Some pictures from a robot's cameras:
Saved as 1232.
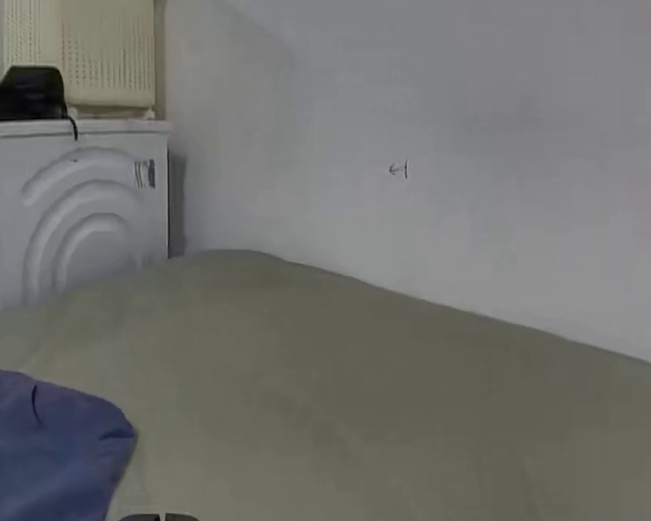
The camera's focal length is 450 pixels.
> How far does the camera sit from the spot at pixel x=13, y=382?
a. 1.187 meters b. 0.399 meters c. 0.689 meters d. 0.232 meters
b
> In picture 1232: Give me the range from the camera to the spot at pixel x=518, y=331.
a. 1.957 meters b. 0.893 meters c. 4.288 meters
b
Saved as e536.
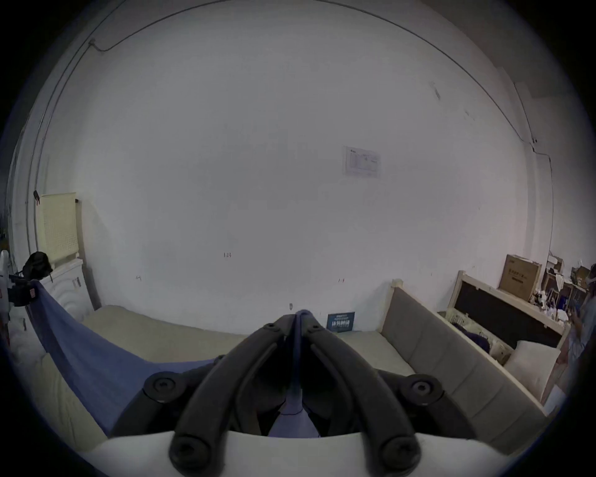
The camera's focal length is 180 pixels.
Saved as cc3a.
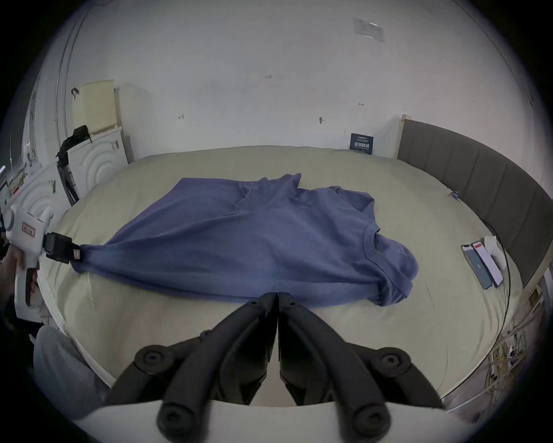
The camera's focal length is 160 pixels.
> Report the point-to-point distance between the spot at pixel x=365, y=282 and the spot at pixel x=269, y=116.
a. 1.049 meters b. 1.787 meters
a
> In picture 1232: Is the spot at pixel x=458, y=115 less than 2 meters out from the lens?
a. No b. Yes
b
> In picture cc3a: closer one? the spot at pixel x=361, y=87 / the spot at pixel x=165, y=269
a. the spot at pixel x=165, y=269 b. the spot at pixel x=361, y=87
a
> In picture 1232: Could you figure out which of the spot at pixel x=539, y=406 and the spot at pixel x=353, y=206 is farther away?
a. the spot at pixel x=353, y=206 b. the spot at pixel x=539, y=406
a
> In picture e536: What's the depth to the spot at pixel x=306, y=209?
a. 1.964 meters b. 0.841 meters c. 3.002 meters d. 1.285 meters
b
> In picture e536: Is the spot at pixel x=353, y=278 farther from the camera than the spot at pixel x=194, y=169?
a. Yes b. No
a
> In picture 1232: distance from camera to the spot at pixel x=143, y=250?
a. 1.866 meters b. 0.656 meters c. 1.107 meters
c
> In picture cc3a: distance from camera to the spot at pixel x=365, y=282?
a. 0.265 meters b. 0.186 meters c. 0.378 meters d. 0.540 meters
b
